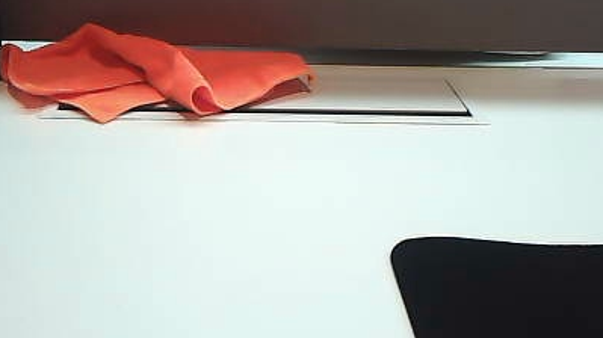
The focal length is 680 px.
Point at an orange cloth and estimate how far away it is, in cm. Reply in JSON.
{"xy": [100, 71], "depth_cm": 65.7}
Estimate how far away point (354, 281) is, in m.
0.40
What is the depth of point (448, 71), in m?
0.74
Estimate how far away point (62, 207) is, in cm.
46.0
